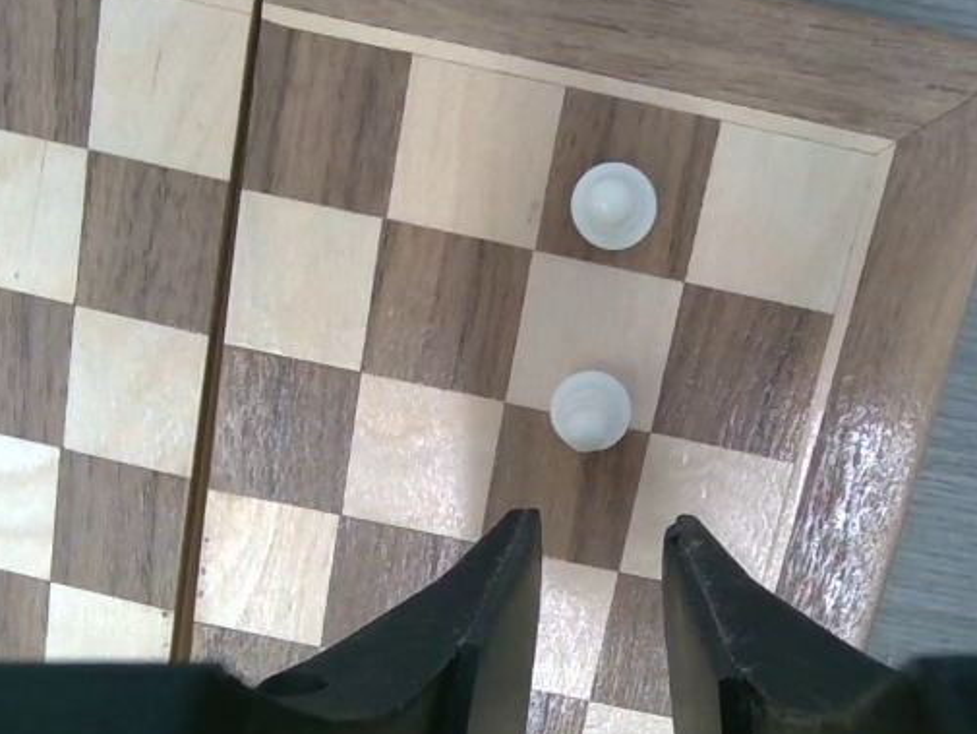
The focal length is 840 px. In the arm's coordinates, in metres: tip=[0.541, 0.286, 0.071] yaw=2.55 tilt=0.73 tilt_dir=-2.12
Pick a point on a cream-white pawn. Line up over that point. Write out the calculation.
Cream-white pawn: at (591, 409)
Where the gripper would land: (601, 501)
Error right in the image ≈ -0.002 m
Error up in the image ≈ 0.019 m
Image right, in the arm's axes = (cos(yaw), sin(yaw)) = (cos(2.55), sin(2.55)) = (-0.830, 0.558)
Image up, in the arm's axes = (-sin(yaw), cos(yaw)) = (-0.558, -0.830)
Move = error right × image right + error up × image up = -0.002 × (-0.830, 0.558) + 0.019 × (-0.558, -0.830) = (-0.009, -0.017) m
Target = tip + move = (0.541, 0.286) + (-0.009, -0.017) = (0.532, 0.269) m
Length of the move = √((-0.009)² + (-0.017)²) = 0.019 m
Already lined up (within 0.02 m)? 0.019 < 0.02, so yes
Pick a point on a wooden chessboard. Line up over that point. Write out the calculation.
Wooden chessboard: at (238, 314)
Where the gripper would land: (601, 501)
Error right in the image ≈ -0.073 m
Error up in the image ≈ 0.038 m
Image right, in the arm's axes = (cos(yaw), sin(yaw)) = (cos(2.55), sin(2.55)) = (-0.830, 0.558)
Image up, in the arm's axes = (-sin(yaw), cos(yaw)) = (-0.558, -0.830)
Move = error right × image right + error up × image up = -0.073 × (-0.830, 0.558) + 0.038 × (-0.558, -0.830) = (0.039, -0.072) m
Target = tip + move = (0.541, 0.286) + (0.039, -0.072) = (0.580, 0.214) m
Length of the move = √(0.039² + (-0.072)²) = 0.082 m
Already lined up (within 0.02 m)? 0.082 ≥ 0.02, so no
